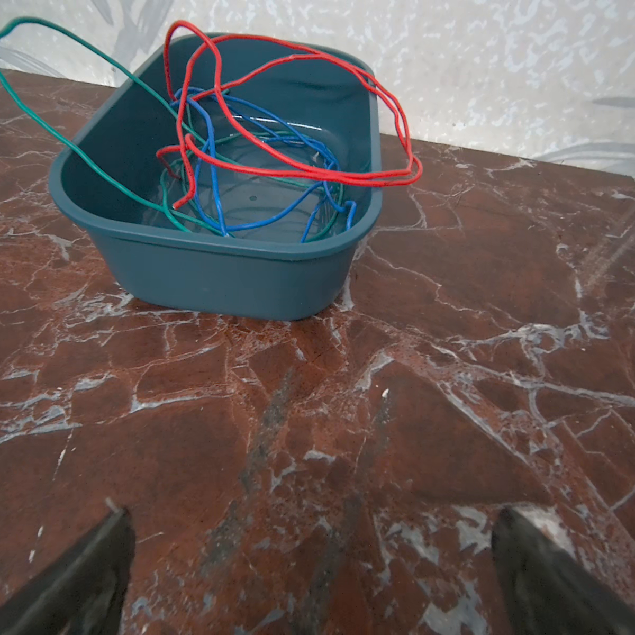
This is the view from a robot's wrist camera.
TCP delta to the blue bin @ (256, 274): 24 mm left, 27 mm up, 105 mm forward
